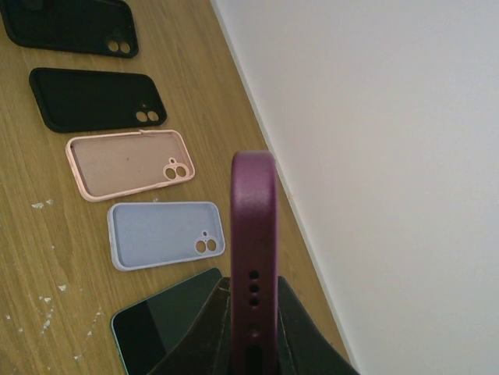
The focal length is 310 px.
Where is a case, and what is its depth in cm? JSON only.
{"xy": [151, 234], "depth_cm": 36.4}
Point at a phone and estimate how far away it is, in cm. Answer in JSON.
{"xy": [148, 328], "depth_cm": 32.4}
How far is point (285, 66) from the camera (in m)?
0.555
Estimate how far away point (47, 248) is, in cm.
29.3
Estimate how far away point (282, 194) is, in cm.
56.2
